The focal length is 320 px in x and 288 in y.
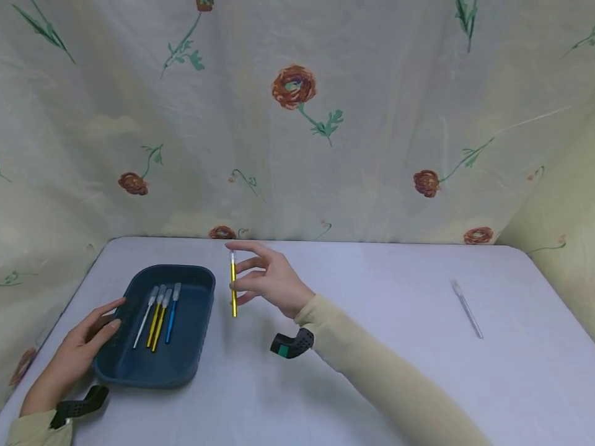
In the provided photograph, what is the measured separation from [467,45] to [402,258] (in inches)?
18.05

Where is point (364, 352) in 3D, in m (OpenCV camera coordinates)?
(0.081, 0.175, 0.394)

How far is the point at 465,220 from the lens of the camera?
73.5 centimetres

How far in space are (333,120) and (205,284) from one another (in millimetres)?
429

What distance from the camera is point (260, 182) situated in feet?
2.13

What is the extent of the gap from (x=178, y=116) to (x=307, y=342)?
17.36 inches

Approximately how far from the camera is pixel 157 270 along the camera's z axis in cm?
62.3

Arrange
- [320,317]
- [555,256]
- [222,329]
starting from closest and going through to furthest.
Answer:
[320,317], [222,329], [555,256]

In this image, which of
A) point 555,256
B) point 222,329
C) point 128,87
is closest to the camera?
point 128,87

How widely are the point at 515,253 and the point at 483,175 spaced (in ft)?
0.93

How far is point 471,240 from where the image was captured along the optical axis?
2.588 ft

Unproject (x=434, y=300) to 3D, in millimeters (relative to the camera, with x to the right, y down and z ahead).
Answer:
(273, 173, 663)

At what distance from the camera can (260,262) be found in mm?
520

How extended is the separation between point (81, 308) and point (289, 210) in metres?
0.48

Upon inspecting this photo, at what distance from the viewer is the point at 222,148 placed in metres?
0.58

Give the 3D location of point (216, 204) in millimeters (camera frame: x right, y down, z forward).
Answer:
(-183, -46, 698)

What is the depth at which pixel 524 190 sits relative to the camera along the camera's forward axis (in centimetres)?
67.6

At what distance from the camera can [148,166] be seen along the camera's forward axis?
612 mm

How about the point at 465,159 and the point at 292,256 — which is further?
the point at 292,256

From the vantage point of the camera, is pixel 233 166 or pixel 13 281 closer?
pixel 13 281

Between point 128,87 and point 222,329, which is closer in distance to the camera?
point 128,87

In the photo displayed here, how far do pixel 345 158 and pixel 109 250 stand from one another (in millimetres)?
586

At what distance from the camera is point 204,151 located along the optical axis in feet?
1.91
